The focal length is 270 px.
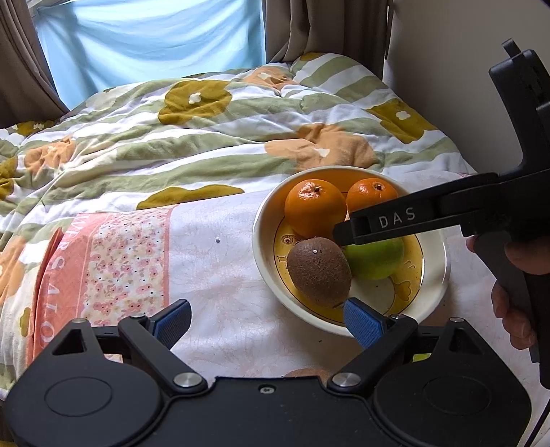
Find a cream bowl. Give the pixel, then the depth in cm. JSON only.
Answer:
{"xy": [267, 225], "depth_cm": 26.8}

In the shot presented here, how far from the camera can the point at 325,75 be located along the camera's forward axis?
946 mm

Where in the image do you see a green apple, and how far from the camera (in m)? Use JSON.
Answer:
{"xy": [376, 257], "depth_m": 0.222}

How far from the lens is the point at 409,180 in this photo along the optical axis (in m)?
0.352

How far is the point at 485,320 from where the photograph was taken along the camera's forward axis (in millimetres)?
214

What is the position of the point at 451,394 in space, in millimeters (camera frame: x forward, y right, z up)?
(45, 44, -41)

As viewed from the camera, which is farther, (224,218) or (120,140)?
(120,140)

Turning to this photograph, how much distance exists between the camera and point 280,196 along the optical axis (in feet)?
0.935

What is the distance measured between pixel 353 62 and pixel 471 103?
19.48 inches

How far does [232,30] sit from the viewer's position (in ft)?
3.629

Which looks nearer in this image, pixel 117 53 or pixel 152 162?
pixel 152 162

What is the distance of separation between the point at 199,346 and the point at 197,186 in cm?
44.7

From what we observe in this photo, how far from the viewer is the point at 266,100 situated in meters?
0.751

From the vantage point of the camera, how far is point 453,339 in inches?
2.99

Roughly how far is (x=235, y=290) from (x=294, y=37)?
1.119 metres

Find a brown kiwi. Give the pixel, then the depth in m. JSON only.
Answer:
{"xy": [320, 272], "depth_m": 0.210}

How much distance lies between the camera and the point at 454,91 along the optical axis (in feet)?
2.595

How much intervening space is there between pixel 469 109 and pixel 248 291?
1037mm

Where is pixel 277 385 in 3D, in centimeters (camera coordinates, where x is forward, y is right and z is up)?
(5.9, 0.1, -4.0)
